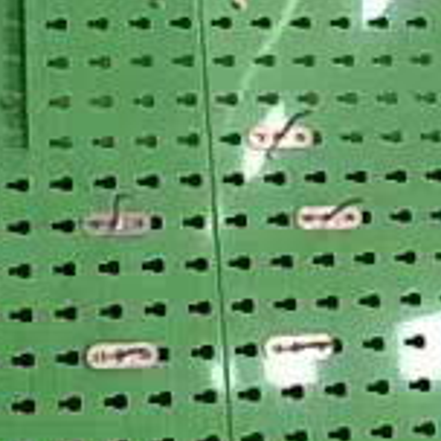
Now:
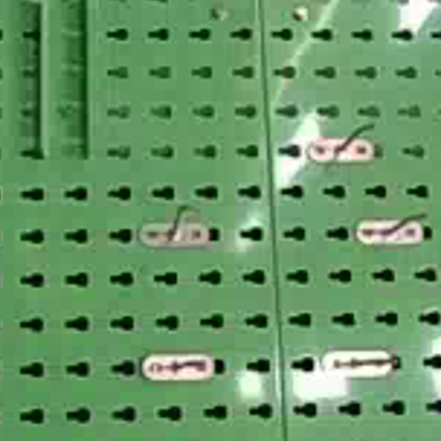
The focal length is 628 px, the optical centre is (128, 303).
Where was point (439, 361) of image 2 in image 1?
[379, 343]
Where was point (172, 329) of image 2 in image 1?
[116, 318]
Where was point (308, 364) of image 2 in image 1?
[251, 349]
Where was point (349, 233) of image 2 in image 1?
[290, 219]
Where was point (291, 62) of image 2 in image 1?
[231, 50]
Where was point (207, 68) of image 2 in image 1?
[147, 56]
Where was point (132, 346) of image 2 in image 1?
[76, 336]
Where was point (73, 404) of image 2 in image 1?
[18, 395]
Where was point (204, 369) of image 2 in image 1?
[148, 357]
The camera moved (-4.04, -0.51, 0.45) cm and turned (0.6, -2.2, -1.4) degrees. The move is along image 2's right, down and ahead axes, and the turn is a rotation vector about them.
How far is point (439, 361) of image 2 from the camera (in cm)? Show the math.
In image 1: (379, 343)
Lens distortion: small
With the camera's turn undone = (379, 343) rotated by (-0.6, 2.2, 1.4) degrees = (406, 357)
Parallax in x = 406 - 439 = -33 px
Pixels from centre = 406 - 128 = 278 px
Depth = (focal length × move right - pixels from centre × move ahead) / parallax = (628 × (-4.04) - 278 × 0.45) / (-33) = (-2537.12 - 125.1) / (-33) = -2662.22 / (-33) = 80.7 cm
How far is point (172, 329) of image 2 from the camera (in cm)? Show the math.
In image 1: (116, 318)
Lens distortion: small
With the camera's turn undone = (116, 318) rotated by (-0.6, 2.2, 1.4) degrees = (140, 325)
Parallax in x = 140 - 172 = -32 px
Pixels from centre = 140 - 128 = 12 px
Depth = (focal length × move right - pixels from centre × move ahead) / parallax = (628 × (-4.04) - 12 × 0.45) / (-32) = (-2537.12 - 5.4) / (-32) = -2542.52 / (-32) = 79.5 cm
